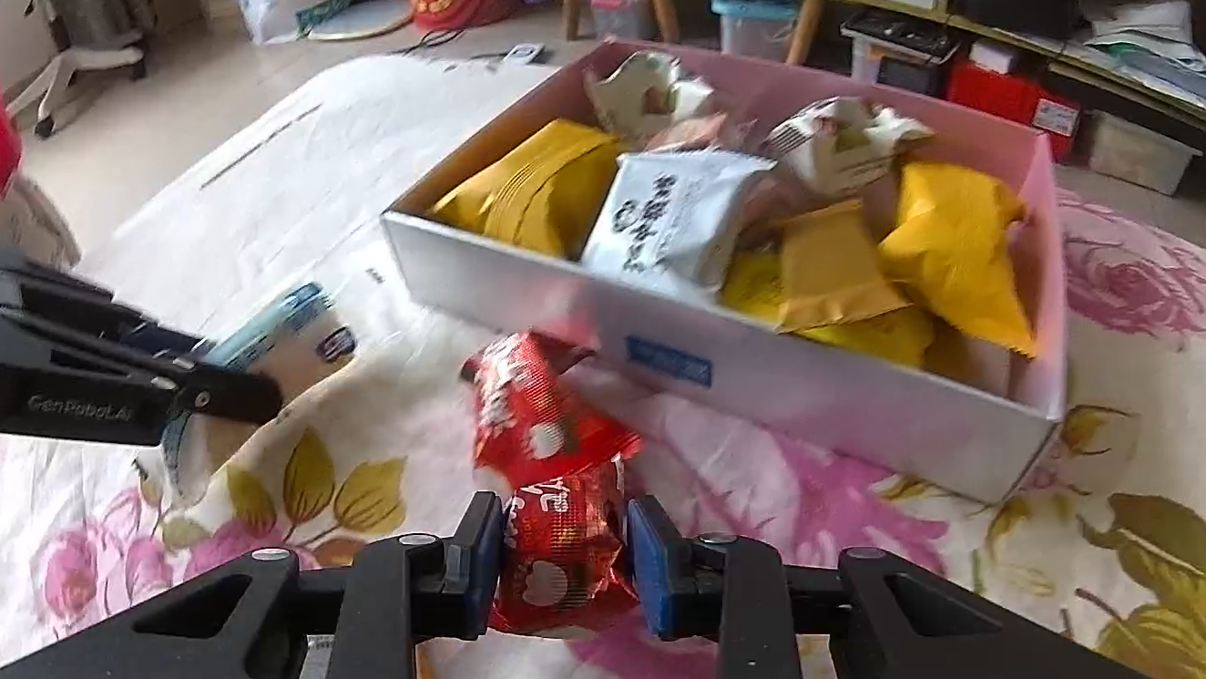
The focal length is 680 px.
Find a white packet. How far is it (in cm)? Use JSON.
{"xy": [664, 232], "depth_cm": 23.6}
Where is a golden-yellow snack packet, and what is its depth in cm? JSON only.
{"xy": [947, 252], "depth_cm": 21.2}
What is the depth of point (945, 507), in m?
0.195
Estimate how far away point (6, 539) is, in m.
0.212
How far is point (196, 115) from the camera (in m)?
1.312
